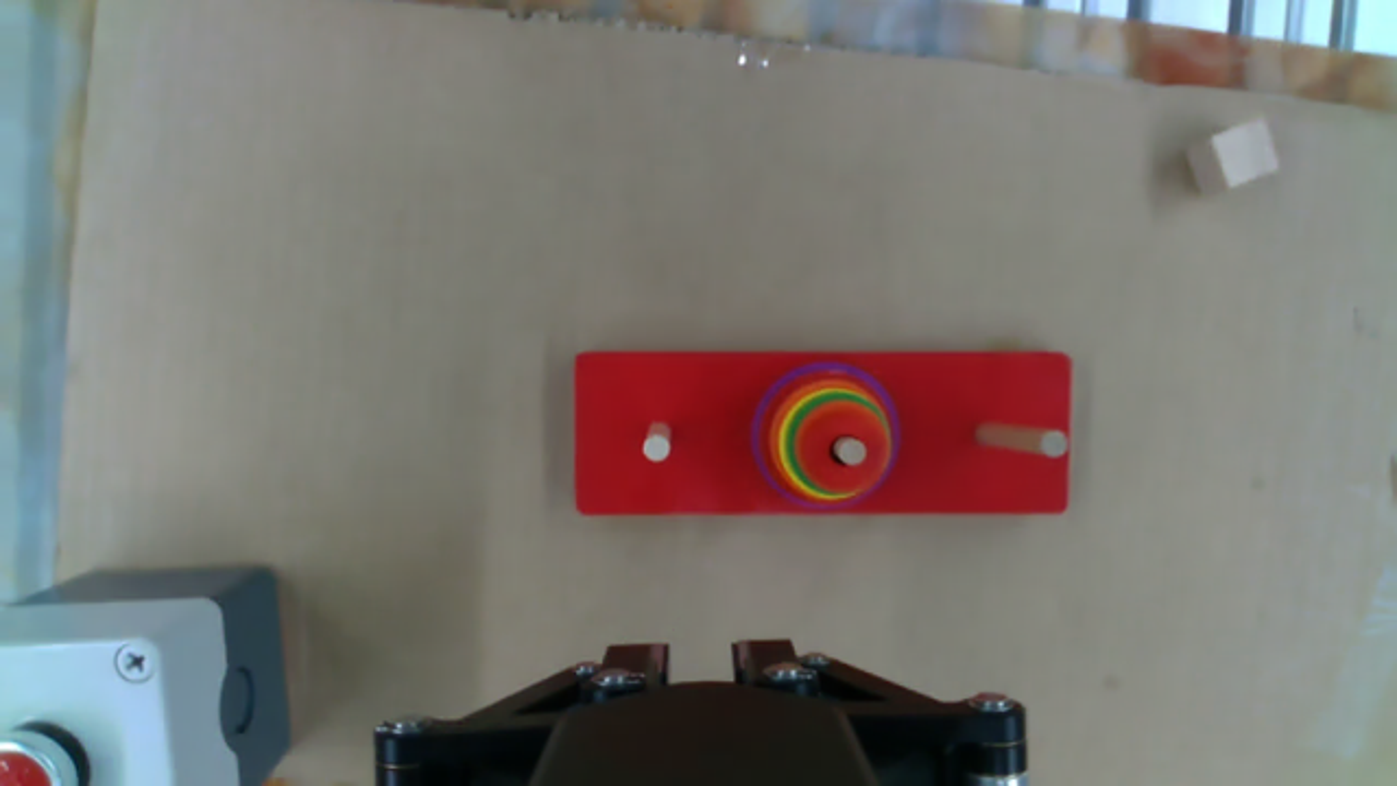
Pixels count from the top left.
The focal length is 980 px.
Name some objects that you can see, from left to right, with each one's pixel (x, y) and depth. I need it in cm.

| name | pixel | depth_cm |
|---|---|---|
| red peg board | [658, 431] | 34.3 |
| colorful stacking ring | [826, 435] | 31.1 |
| small wooden block | [1243, 153] | 34.7 |

